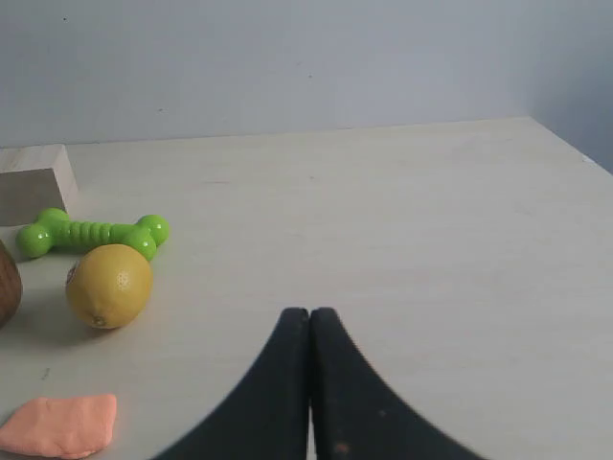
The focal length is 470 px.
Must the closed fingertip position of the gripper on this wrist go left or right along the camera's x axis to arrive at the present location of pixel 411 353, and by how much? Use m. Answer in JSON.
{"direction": "right", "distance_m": 0.075}

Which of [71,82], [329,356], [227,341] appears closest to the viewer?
[329,356]

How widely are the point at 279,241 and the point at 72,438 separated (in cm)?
23.8

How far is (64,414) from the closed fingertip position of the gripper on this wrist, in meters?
0.25

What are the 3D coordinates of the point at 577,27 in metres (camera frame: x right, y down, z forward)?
(0.370, -0.250, 0.647)

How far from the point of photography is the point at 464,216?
0.49 metres

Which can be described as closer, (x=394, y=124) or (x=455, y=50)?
(x=455, y=50)

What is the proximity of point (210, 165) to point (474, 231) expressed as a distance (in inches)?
12.99

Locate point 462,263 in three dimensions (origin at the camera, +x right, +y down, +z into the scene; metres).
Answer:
(0.142, 0.046, 0.429)

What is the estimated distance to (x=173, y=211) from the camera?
0.52 metres

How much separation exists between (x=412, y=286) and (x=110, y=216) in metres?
0.32

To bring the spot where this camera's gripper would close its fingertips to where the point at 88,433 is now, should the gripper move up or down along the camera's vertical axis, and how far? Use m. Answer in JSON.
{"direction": "down", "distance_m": 0.099}

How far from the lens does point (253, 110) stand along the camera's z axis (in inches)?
26.29

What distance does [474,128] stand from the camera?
27.09 inches

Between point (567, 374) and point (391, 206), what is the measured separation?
0.24 metres

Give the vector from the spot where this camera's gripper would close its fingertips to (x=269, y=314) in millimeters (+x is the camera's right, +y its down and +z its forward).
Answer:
(-30, 49, 259)

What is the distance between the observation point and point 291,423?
6.9cm

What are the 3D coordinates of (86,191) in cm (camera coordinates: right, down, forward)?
(-25.4, -2.4, 55.4)

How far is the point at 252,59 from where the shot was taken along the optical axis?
0.63m

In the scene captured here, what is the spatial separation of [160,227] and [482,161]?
1.310 feet

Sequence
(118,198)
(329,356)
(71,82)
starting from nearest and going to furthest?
(329,356)
(118,198)
(71,82)

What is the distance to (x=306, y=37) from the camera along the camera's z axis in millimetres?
619

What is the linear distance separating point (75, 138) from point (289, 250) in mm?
399

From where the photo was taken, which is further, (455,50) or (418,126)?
(418,126)

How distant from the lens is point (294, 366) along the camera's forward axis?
8.7 centimetres

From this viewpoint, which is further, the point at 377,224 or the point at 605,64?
the point at 605,64

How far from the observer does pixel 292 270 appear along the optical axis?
0.42m
